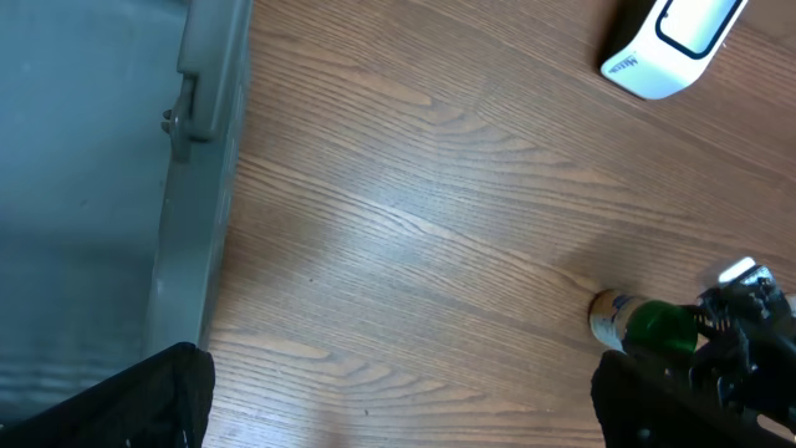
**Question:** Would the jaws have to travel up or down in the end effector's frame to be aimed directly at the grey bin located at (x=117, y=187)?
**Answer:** Down.

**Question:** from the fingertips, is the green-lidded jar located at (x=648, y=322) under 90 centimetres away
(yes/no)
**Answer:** Yes.

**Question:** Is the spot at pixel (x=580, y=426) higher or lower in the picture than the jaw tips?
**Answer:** Lower.

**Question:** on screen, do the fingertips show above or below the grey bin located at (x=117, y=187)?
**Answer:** Below.

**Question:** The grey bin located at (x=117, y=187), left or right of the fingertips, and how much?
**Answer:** Left by 254 millimetres.

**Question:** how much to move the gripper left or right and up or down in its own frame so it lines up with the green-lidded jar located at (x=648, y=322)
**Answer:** Right by 246 millimetres, down by 190 millimetres.

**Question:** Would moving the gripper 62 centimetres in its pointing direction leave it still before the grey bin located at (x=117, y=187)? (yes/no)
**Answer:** No.

